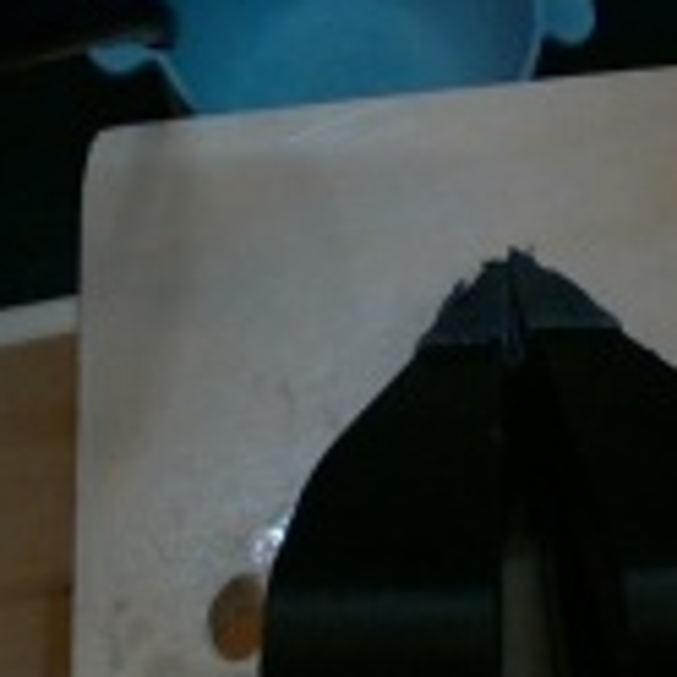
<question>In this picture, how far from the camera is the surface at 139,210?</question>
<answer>13.2 cm</answer>
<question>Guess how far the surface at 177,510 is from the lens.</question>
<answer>11.6 cm</answer>
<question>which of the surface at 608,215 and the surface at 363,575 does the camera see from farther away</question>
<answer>the surface at 608,215</answer>
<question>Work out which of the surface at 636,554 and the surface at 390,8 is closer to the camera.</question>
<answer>the surface at 636,554</answer>
